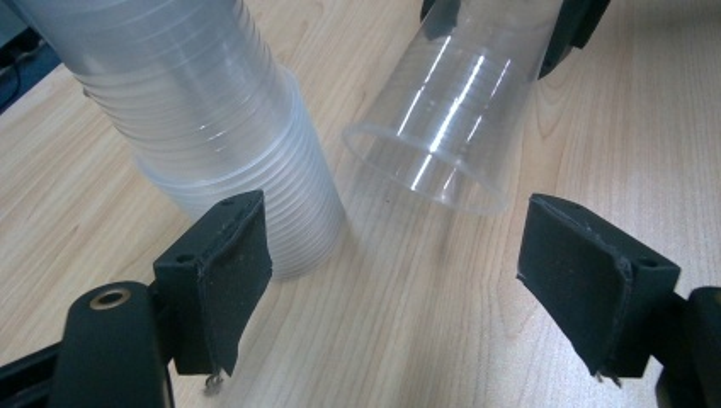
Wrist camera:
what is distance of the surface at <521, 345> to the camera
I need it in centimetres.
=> 16.7
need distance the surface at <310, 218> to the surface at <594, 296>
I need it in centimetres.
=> 12.4
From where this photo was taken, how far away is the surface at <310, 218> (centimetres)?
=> 17.6
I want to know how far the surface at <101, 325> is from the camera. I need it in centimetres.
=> 5.8
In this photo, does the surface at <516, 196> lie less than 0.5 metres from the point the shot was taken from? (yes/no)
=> Yes
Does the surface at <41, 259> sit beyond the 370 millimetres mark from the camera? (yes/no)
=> No
